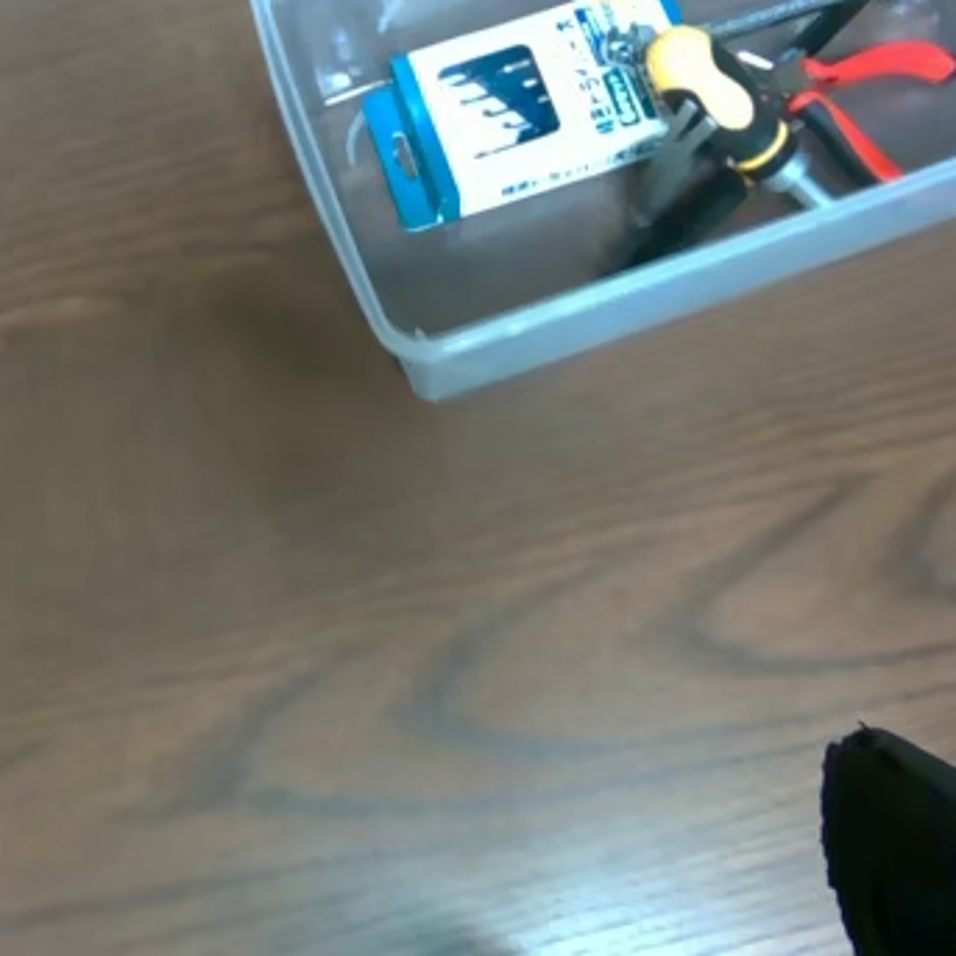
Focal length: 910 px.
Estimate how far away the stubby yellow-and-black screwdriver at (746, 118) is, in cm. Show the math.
Real size ≈ 3.1 cm
Edge pixels: (714, 152), (768, 95)
Size in the image = √((768 - 714)² + (152 - 95)²) = 79 px
Depth = focal length · real size / size in the image = 910 · 3.1 / 79 = 35.7 cm
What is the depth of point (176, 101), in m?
0.449
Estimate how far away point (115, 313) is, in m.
0.424
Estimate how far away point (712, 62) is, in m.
0.348
